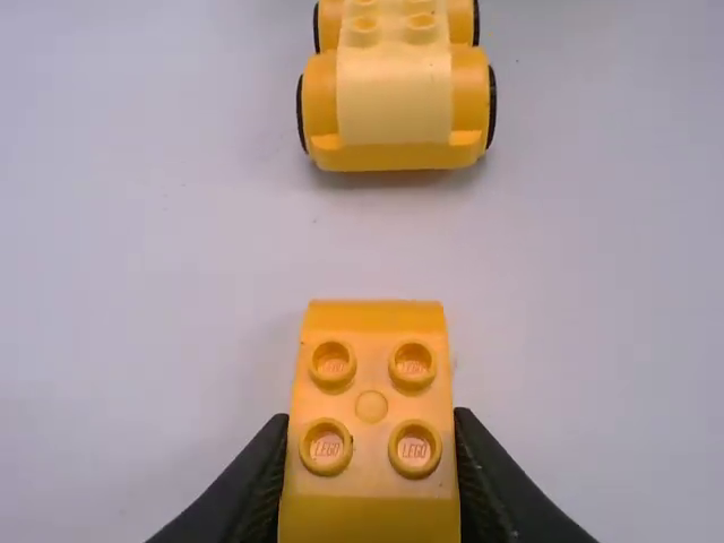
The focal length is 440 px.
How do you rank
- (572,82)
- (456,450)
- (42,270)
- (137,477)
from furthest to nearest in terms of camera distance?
(572,82), (42,270), (137,477), (456,450)

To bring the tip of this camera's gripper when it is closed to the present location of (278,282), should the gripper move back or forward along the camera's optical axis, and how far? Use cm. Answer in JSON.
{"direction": "forward", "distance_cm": 3.3}

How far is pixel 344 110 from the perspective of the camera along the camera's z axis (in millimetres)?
124

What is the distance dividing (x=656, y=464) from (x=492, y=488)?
5.8cm

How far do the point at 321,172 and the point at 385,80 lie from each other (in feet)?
0.139

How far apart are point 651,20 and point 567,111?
0.255 ft

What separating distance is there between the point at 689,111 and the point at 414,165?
0.357ft

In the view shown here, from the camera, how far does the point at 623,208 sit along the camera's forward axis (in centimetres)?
13.6

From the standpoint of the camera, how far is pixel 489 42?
18.9 centimetres

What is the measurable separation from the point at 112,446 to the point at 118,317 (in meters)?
0.036

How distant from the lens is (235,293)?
127 mm

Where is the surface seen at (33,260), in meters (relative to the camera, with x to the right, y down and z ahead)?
(-0.107, -0.005, 0.138)

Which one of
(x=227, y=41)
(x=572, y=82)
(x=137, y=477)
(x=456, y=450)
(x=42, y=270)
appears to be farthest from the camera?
(x=227, y=41)

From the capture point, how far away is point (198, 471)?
10.1 cm

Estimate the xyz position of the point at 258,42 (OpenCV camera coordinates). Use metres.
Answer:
(-0.052, -0.106, 0.199)

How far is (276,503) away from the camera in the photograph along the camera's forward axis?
2.91 inches

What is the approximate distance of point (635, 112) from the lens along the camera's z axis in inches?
6.31

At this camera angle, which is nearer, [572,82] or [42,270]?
[42,270]

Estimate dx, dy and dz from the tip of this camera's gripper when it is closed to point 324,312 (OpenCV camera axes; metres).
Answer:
(-0.011, -0.026, 0.001)

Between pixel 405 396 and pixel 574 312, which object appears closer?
pixel 405 396

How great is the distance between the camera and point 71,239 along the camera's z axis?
0.464ft

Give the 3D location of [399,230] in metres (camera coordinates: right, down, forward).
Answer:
(0.009, -0.014, 0.136)

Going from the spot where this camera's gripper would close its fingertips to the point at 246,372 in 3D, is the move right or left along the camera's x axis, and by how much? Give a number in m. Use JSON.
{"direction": "left", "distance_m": 0.033}

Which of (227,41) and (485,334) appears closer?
(485,334)

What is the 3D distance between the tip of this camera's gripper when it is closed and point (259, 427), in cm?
3.0

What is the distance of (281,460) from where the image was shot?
76 millimetres

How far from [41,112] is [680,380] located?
0.794 ft
